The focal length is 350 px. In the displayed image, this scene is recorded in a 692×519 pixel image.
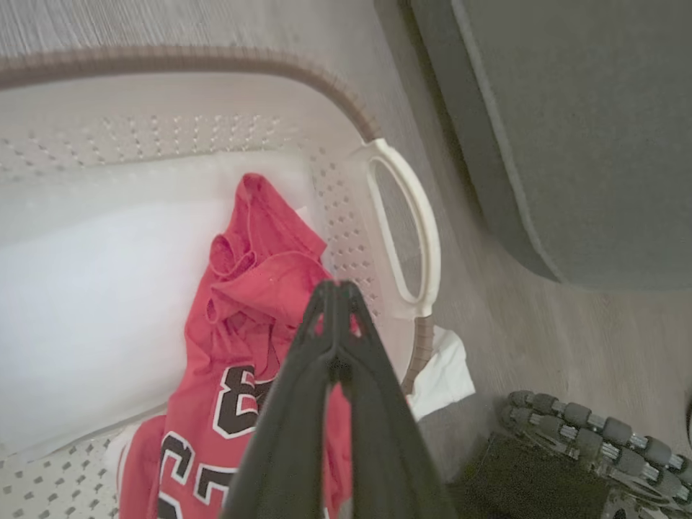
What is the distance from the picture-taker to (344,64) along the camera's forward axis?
1.266 ft

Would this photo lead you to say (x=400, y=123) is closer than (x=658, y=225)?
No

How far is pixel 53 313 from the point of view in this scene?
0.225 m

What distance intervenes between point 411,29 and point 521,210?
272 millimetres

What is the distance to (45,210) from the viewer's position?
21.7 cm

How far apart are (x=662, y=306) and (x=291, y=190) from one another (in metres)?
0.771

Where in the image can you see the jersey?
(234,338)

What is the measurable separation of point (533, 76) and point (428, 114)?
0.565 feet

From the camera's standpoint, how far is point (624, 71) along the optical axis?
0.721ft

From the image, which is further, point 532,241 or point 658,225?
point 532,241

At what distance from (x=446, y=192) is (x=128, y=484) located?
405 mm

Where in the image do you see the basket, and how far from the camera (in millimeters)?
(125, 61), 155 millimeters

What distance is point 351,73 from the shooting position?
388 mm

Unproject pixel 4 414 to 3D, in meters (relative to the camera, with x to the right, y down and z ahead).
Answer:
(-0.211, 0.096, 0.210)

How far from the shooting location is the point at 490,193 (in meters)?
0.362

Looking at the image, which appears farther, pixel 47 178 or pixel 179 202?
pixel 179 202

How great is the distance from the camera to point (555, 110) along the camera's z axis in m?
0.264

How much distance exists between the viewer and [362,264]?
0.272 meters

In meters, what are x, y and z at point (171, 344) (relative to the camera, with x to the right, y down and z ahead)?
(-0.128, 0.062, 0.259)
